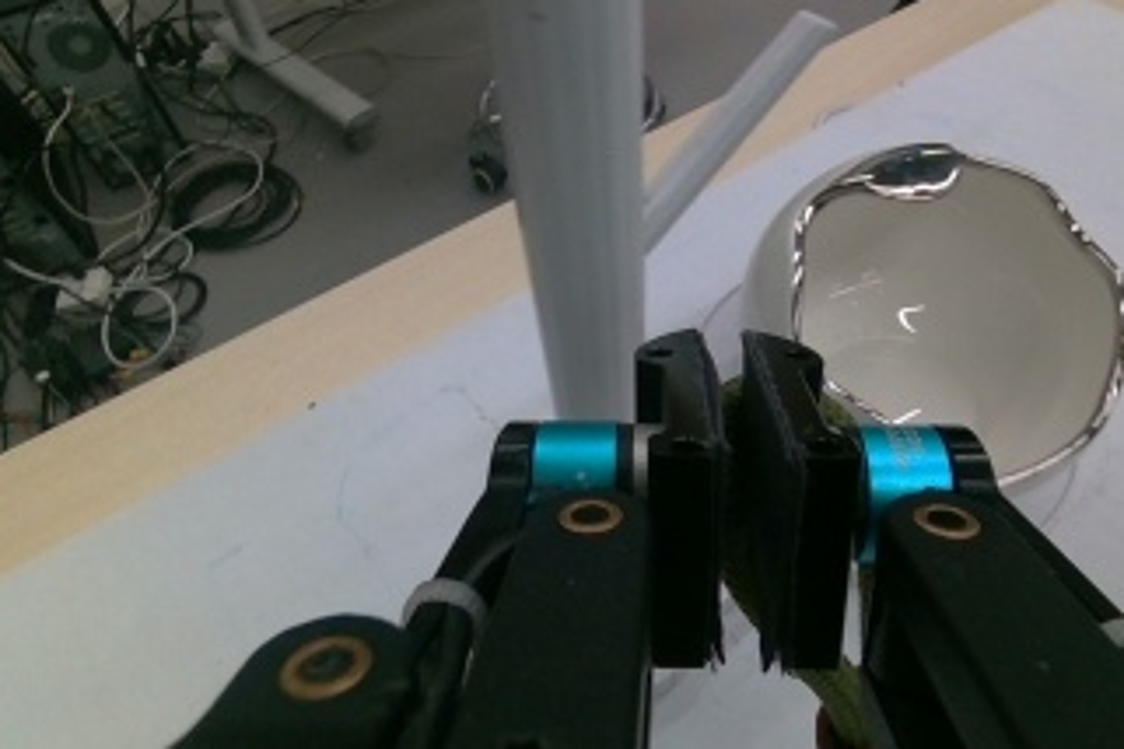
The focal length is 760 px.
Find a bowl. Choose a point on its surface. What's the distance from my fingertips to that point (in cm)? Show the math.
Where the fingertips would meet: at (713, 410), depth ≈ 11.4 cm
Bowl: at (933, 274), depth ≈ 30.4 cm
Forward = object depth - fingertip depth = 30.4 - 11.4 = 19.0 cm
Right of the fingertips ≈ 10.4 cm
Down from the fingertips ≈ -4.2 cm
Distance = sqrt(forward^2 + right^2 + down^2) = sqrt(19.0^2 + 10.4^2 + (-4.2)^2) = 22.1 cm
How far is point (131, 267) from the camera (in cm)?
128.9
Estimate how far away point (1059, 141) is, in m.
0.454
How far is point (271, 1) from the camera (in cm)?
180.1
